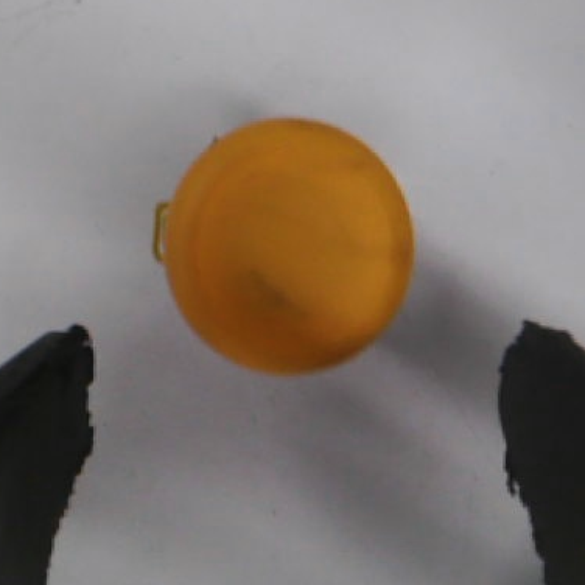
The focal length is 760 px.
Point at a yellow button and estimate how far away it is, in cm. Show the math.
Location: (291, 235)
Edges: (288, 119), (288, 372)
Size in pixels = 372 - 119 = 253 px
Actual size ≈ 3.9 cm
Depth = focal length × actual size / size in pixels = 760 × 3.9 / 253 = 11.7 cm
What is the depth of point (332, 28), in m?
0.191
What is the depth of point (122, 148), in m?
0.187
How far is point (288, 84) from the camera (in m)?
0.190
